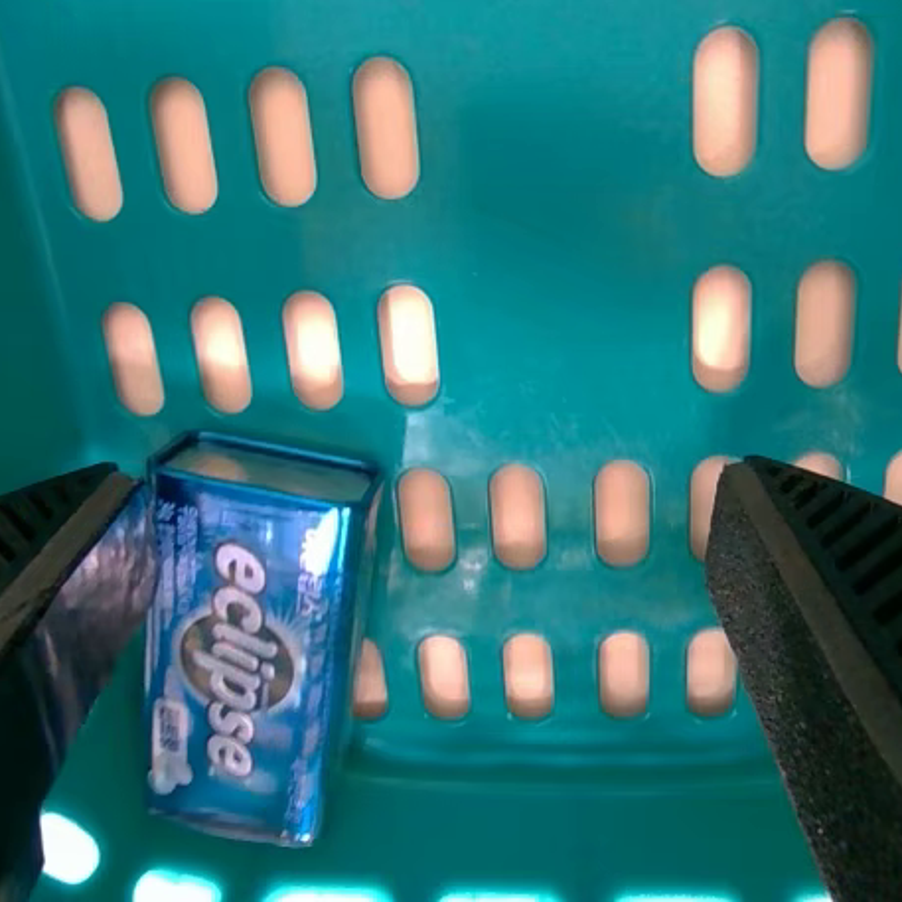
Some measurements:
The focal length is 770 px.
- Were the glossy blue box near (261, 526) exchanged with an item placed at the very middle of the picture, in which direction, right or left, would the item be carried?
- Left.
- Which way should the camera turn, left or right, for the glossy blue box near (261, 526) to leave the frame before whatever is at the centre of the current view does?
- Right.
